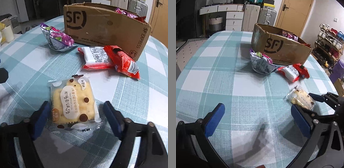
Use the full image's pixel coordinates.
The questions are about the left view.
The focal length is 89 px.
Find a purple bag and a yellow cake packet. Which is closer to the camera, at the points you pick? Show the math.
Purple bag: pixel (58, 38), depth: about 18.1 cm
Yellow cake packet: pixel (74, 104), depth: about 11.8 cm
Compare the depths: 11.8 < 18.1
Answer: yellow cake packet
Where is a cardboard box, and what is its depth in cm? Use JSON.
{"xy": [104, 27], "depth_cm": 17.0}
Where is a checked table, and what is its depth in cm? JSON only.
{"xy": [144, 96], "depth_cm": 14.1}
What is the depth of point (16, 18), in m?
1.184
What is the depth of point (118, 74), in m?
0.175
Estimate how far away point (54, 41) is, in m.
0.174
